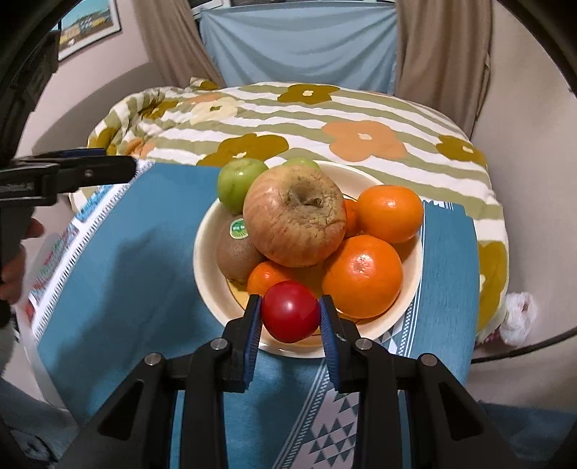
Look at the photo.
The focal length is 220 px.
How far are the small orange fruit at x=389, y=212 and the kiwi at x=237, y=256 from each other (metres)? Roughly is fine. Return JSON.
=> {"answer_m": 0.12}
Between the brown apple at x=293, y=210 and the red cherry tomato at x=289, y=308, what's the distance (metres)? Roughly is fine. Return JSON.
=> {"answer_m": 0.06}
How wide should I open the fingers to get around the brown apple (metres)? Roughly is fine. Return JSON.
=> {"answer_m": 0.07}
